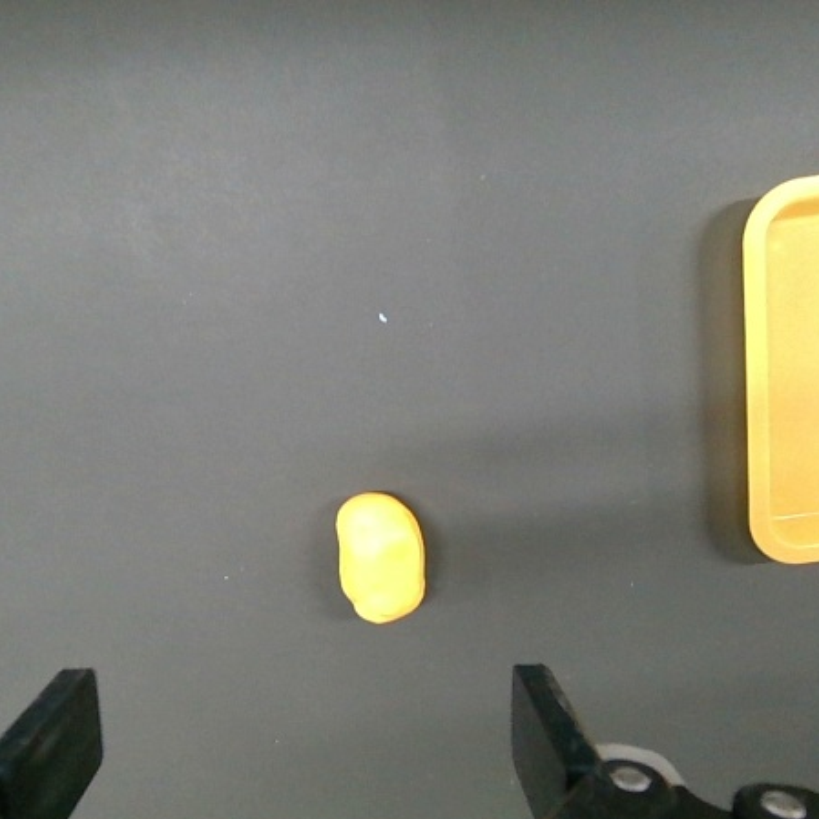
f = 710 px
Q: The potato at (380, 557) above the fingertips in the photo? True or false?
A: True
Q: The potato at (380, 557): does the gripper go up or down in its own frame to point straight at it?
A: Down
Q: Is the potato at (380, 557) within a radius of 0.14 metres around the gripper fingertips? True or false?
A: False
